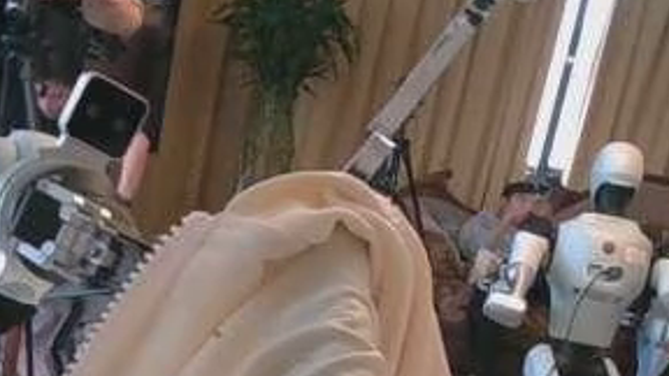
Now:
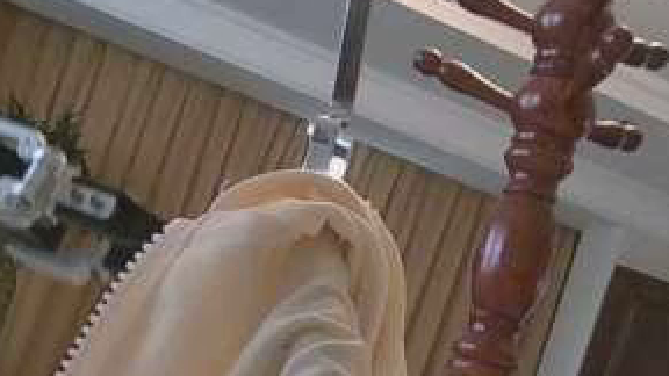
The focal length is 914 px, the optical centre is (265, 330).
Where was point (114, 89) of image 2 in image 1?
out of view
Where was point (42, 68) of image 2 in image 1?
out of view
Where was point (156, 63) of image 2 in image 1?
out of view
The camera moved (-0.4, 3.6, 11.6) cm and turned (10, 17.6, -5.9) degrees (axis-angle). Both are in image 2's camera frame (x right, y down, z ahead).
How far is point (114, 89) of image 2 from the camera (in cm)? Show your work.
Match in image 1: out of view, so can't triangulate
Estimated depth ≈ 492.5 cm
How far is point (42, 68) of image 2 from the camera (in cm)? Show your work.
Match in image 1: out of view, so can't triangulate
Estimated depth ≈ 483.3 cm
